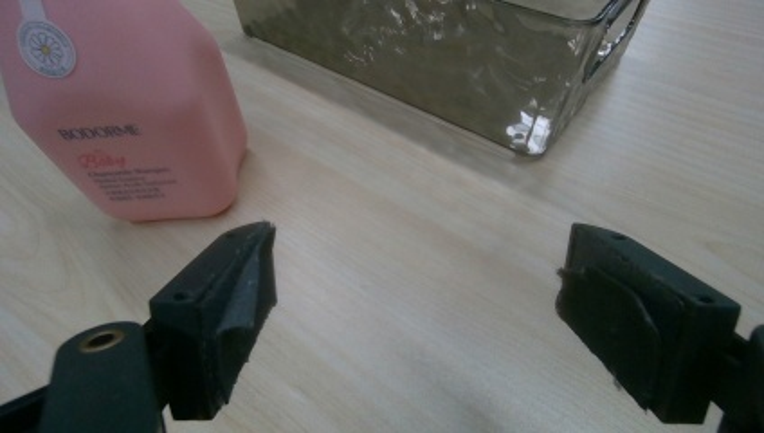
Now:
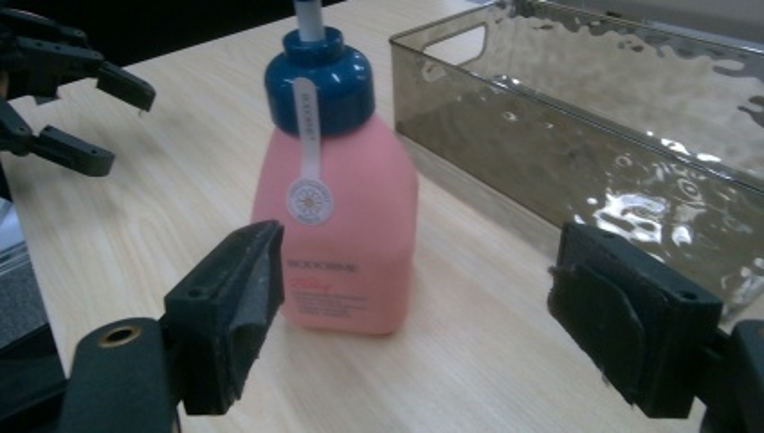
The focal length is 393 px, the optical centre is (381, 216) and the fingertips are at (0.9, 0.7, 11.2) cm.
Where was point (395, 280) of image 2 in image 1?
[192, 141]
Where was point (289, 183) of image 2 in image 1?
[15, 28]
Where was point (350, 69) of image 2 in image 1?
out of view
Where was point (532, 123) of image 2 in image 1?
out of view
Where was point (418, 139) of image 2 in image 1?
[267, 38]
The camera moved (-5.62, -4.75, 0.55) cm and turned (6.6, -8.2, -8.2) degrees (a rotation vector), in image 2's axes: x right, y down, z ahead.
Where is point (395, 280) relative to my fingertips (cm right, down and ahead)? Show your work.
Match in image 1: (192, 141)
Lens distortion: small
Corrected for the turn = (192, 141) rotated by (-6.6, 8.2, 8.2) degrees = (268, 169)
Shift in x = 268 − 395 = -127 px
Pixels from centre = 268 − 381 = -113 px
Depth = (focal length × move right − pixels from centre × move ahead) ÷ shift = (393 × (-5.62) − (-113) × 0.55) ÷ (-127) = (-2208.66 − (-62.15)) ÷ (-127) = -2146.51 ÷ (-127) = 16.9 cm
Right of the camera = (x − centre x) × depth ÷ focal length = (395 − 381) × 16.9 ÷ 393 = 0.6 cm
Down from the camera = (y − centre y) × depth ÷ focal length = (280 − 216) × 16.9 ÷ 393 = 2.8 cm
From the fingertips = (right, down, depth) − fingertips = (0.6, 2.8, 16.9) − (0.9, 0.7, 11.2) = (-0.3, 2.1, 5.7) cm
Would the fingertips close on that exact spot? no
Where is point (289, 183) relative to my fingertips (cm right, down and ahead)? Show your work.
Match in image 1: (15, 28)
Lens distortion: small
Corrected for the turn = (15, 28) rotated by (-6.6, 8.2, 8.2) degrees = (144, 58)
Shift in x = 144 − 289 = -145 px
Pixels from centre = 144 − 381 = -237 px
Depth = (focal length × move right − pixels from centre × move ahead) ÷ shift = (393 × (-5.62) − (-237) × 0.55) ÷ (-145) = (-2208.66 − (-130.35)) ÷ (-145) = -2078.31 ÷ (-145) = 14.3 cm
Right of the camera = (x − centre x) × depth ÷ focal length = (289 − 381) × 14.3 ÷ 393 = -3.3 cm
Down from the camera = (y − centre y) × depth ÷ focal length = (183 − 216) × 14.3 ÷ 393 = -1.2 cm
From the fingertips = (right, down, depth) − fingertips = (-3.3, -1.2, 14.3) − (0.9, 0.7, 11.2) = (-4.2, -1.9, 3.1) cm
Would the fingertips close on that exact spot? no
